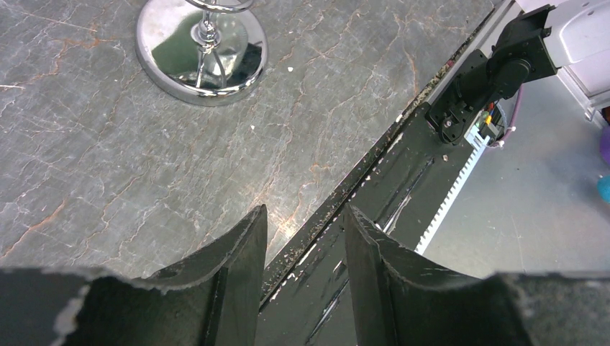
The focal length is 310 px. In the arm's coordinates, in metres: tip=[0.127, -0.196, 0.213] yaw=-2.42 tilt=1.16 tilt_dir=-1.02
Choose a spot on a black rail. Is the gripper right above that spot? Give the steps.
Black rail: pixel (403, 188)
Spot straight below the gripper: (238, 236)
Error right in the picture ≈ 0.220 m
Error up in the picture ≈ 0.069 m
Picture right, in the arm's axes = (cos(yaw), sin(yaw)) = (cos(-2.42), sin(-2.42)) = (-0.751, -0.661)
Picture up, in the arm's axes = (-sin(yaw), cos(yaw)) = (0.661, -0.751)
Move = error right × picture right + error up × picture up = 0.220 × (-0.751, -0.661) + 0.069 × (0.661, -0.751) = (-0.120, -0.197) m
Target = tip + move = (0.127, -0.196) + (-0.120, -0.197) = (0.007, -0.393) m
Length of the move = √((-0.120)² + (-0.197)²) = 0.231 m
Lined up (within 0.02 m)? 0.231 ≥ 0.02, so no
